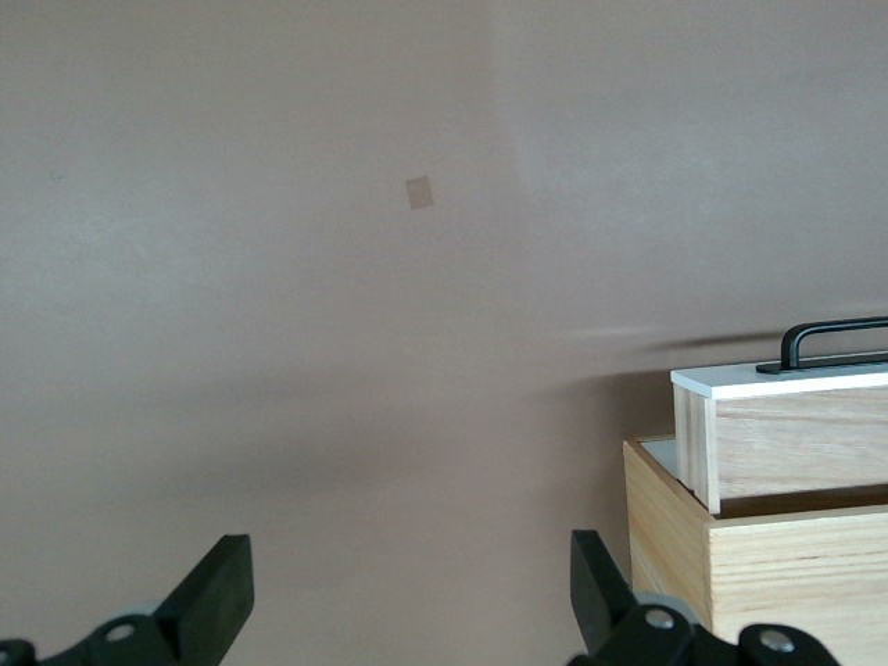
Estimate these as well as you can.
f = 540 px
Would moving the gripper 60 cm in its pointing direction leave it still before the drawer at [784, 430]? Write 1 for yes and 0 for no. 0
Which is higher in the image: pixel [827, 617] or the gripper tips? the gripper tips
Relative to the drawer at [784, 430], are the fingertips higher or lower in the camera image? lower
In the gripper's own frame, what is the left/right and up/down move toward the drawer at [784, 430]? right: 10.8 in; down: 1.3 in
